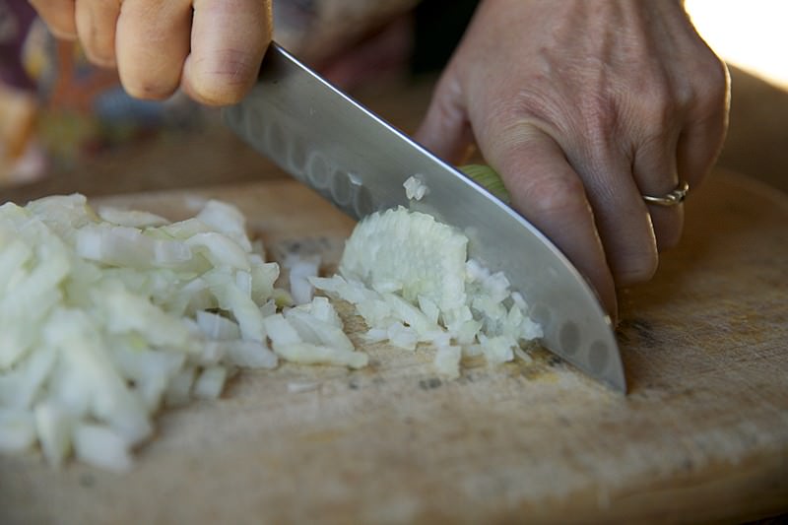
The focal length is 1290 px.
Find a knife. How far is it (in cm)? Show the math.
Position in the image: (453, 199)
Endpoints: (258, 84), (624, 379)
Span in pixels = sqrt((624 - 258)^2 + (379 - 84)^2) = 470 px
Actual span: about 15.5 cm
Distance from the camera = focal length * actual span / span in pixels = 1290 * 15.5 / 470 = 42.5 cm
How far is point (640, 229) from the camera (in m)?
0.425
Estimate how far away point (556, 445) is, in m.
0.359
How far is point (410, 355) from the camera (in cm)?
40.0
